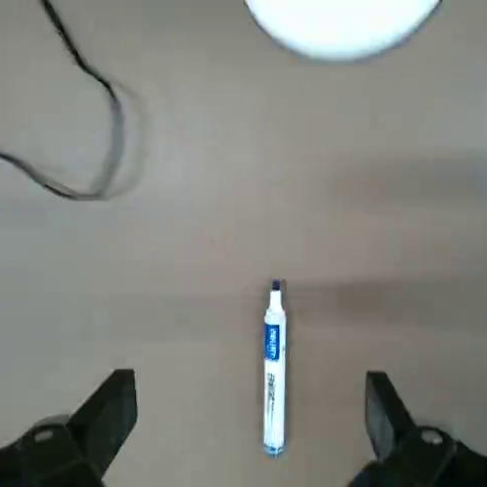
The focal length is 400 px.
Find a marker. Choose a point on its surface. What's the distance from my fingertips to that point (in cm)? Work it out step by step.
Where the fingertips would meet: at (252, 376), depth ~ 15.6 cm
Marker: at (272, 370), depth ~ 29.8 cm
Ahead = object depth - fingertip depth = 29.8 - 15.6 = 14.2 cm
Right of the fingertips ~ 0.7 cm
Down from the fingertips ~ 4.1 cm
Total distance = sqrt(ahead**2 + right**2 + down**2) = sqrt(14.2**2 + 0.7**2 + 4.1**2) = 14.8 cm
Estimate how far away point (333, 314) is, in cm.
29.9
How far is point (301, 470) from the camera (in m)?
0.327
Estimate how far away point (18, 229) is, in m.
0.320
